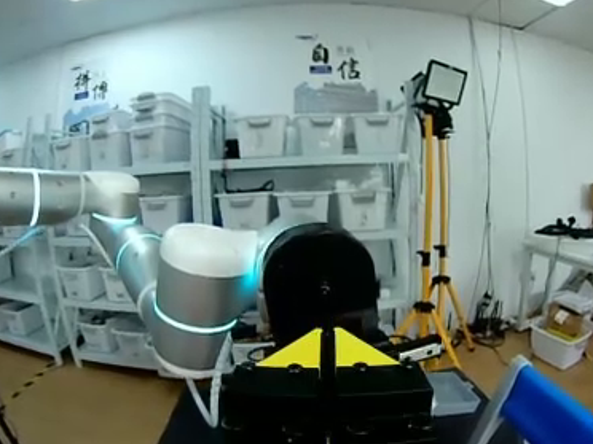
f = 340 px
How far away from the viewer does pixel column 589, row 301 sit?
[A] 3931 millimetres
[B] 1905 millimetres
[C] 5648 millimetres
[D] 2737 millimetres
[B] 1905 millimetres
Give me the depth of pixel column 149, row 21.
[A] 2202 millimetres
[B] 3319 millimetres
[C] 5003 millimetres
[A] 2202 millimetres
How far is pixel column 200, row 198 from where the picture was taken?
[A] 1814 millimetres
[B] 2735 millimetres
[A] 1814 millimetres
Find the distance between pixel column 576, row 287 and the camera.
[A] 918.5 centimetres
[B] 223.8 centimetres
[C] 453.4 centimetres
[B] 223.8 centimetres
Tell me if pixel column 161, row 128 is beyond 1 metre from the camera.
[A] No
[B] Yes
[B] Yes
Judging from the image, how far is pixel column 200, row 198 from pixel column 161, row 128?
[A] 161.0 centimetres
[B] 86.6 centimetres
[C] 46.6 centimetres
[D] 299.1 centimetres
[C] 46.6 centimetres
